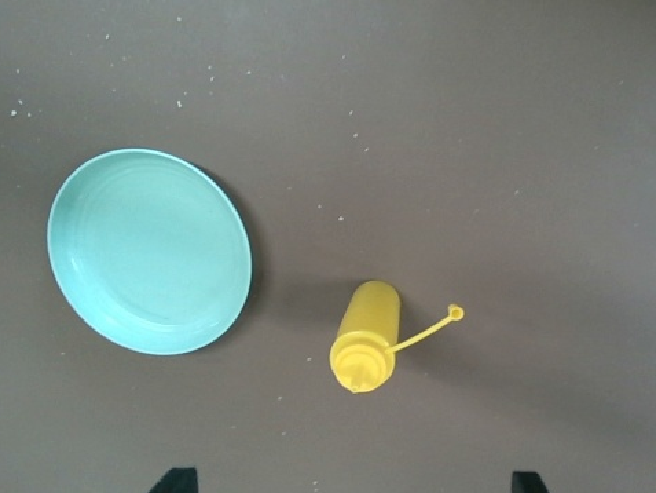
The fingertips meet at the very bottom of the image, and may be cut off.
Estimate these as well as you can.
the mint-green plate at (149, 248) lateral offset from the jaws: left: 22.8 centimeters
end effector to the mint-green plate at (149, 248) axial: 36.8 centimeters
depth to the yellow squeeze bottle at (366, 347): 37.8 centimeters
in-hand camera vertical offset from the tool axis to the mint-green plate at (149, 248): up: 5.7 centimeters
